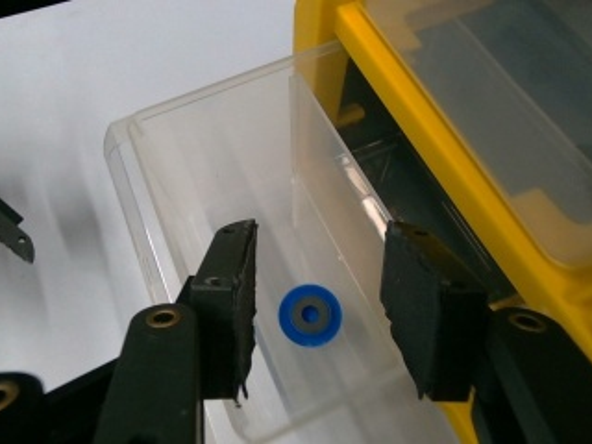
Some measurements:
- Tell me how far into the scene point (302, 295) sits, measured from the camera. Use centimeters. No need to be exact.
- ~19 cm
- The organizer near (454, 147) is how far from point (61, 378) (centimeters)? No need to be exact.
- ~21 cm
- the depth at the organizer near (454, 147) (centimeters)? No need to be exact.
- ~12 cm
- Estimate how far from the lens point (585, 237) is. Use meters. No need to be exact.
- ~0.10 m
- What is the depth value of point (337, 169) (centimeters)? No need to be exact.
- ~16 cm
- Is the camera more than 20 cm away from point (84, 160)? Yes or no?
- Yes
